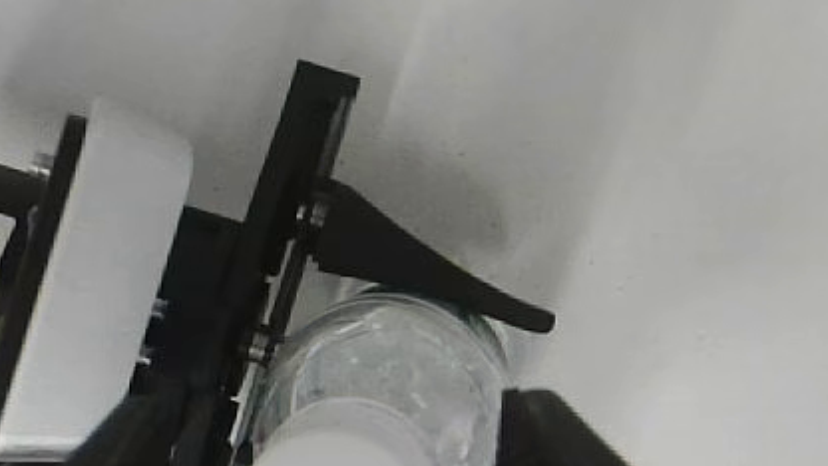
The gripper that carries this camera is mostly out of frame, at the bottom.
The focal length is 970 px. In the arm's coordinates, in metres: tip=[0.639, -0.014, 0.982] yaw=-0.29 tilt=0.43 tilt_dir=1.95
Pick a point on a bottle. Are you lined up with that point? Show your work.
Bottle: pixel (377, 415)
Where the gripper would land: (382, 411)
Offset right in the image ≈ -0.001 m
Offset up in the image ≈ -0.001 m
Image right, in the arm's axes = (cos(yaw), sin(yaw)) = (cos(-0.29), sin(-0.29)) = (0.958, -0.286)
Image up, in the arm's axes = (-sin(yaw), cos(yaw)) = (0.286, 0.958)
Move = offset right × image right + offset up × image up = -0.001 × (0.958, -0.286) + (-0.001) × (0.286, 0.958) = (-0.001, -0.001) m
Goal = tip + move = (0.639, -0.014) + (-0.001, -0.001) = (0.638, -0.015) m
Distance to move = √((-0.001)² + (-0.001)²) = 0.001 m
Lined up (within 0.02 m)? 0.001 < 0.02, so yes
